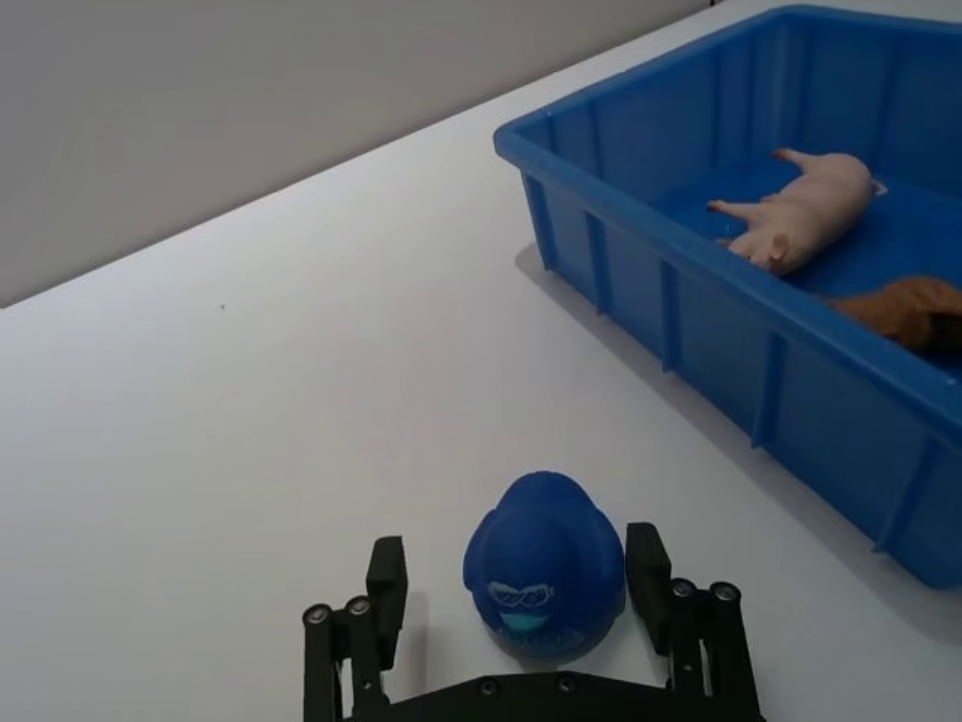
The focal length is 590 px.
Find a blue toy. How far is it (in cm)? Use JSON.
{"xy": [541, 564], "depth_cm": 14.7}
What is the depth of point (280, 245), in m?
0.339
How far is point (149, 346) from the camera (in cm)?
29.5
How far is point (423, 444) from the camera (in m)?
0.230
